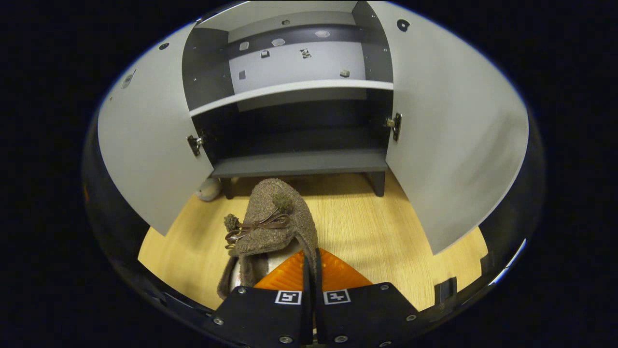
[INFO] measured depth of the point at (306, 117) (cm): 56.4
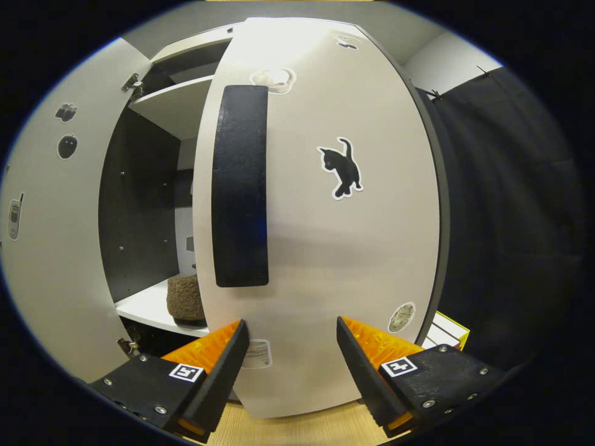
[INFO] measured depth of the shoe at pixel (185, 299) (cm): 21.4
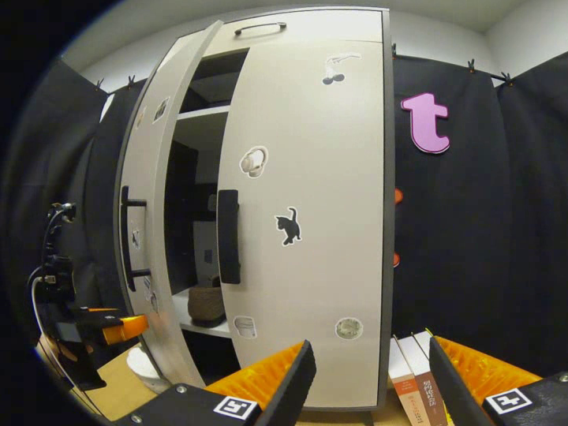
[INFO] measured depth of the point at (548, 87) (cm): 43.9
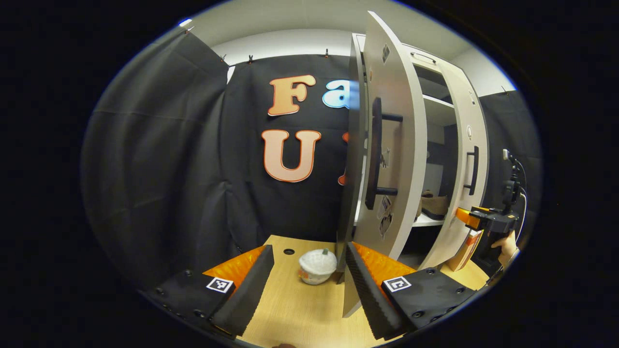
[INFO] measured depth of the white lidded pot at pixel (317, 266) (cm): 45.5
